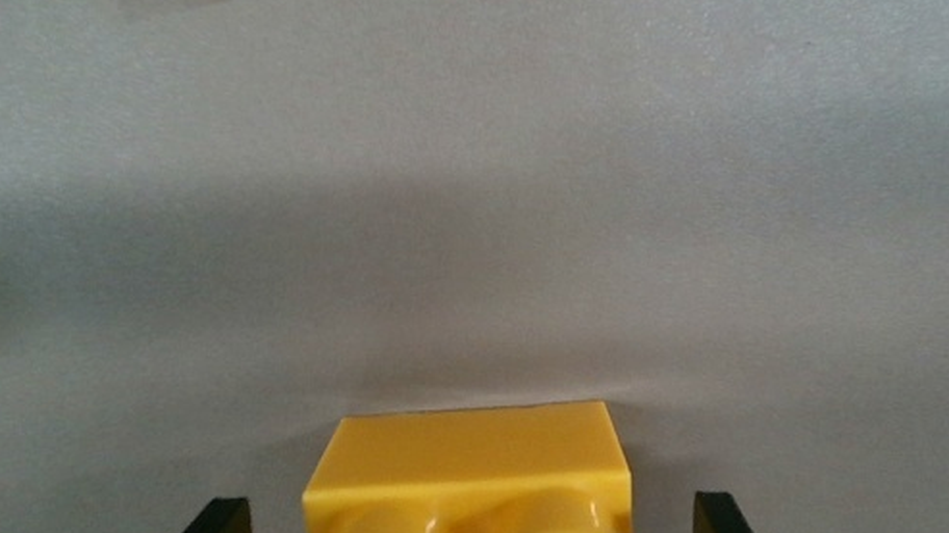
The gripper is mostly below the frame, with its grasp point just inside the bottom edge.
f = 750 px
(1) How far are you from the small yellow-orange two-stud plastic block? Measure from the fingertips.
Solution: 2.3 cm
